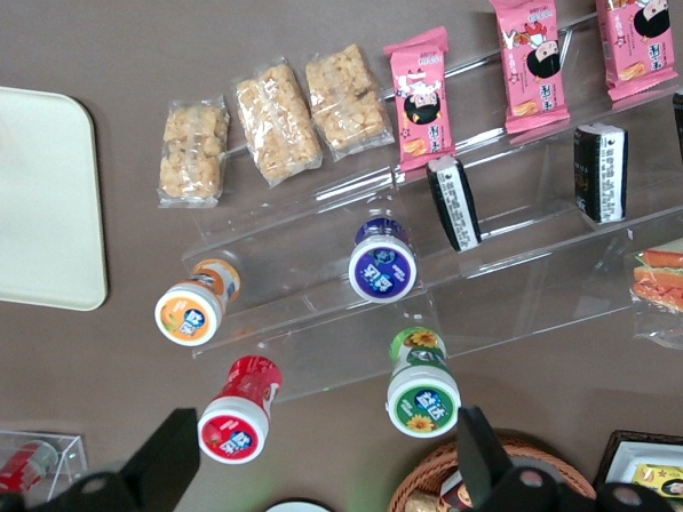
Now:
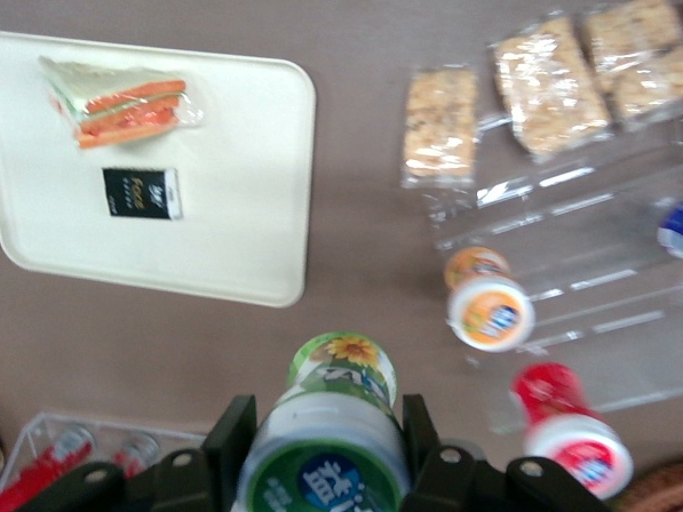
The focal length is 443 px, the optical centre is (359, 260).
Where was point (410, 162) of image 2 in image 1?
[163, 186]
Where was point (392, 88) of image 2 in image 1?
[160, 120]
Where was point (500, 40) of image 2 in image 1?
[243, 81]
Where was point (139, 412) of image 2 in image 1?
out of view
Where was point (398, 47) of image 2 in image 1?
[160, 85]
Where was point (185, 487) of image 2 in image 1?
on the gripper
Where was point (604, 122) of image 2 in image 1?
[314, 153]
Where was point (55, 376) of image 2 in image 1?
out of view
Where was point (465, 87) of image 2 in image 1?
[208, 121]
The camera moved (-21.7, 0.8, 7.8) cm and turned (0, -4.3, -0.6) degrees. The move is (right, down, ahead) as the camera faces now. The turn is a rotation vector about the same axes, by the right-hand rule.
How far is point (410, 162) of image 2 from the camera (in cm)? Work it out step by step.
Same point in image 1: (163, 186)
Lens distortion: small
Corrected for the turn = (163, 186) rotated by (0, 4.3, 0.6) degrees = (202, 186)
Parallax in x = 202 - 410 = -208 px
Pixels from centre = 202 - 359 = -157 px
Depth = (focal length * move right - pixels from centre * move ahead) / parallax = (443 * (-21.7) - (-157) * 7.8) / (-208) = (-9613.1 - (-1224.6)) / (-208) = -8388.5 / (-208) = 40.3 cm
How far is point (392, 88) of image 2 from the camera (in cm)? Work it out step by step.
Same point in image 1: (160, 120)
Lens distortion: small
Corrected for the turn = (160, 120) rotated by (0, 4.3, 0.6) degrees = (200, 122)
Parallax in x = 200 - 392 = -192 px
Pixels from centre = 200 - 359 = -159 px
Depth = (focal length * move right - pixels from centre * move ahead) / parallax = (443 * (-21.7) - (-159) * 7.8) / (-192) = (-9613.1 - (-1240.2)) / (-192) = -8372.9 / (-192) = 43.6 cm
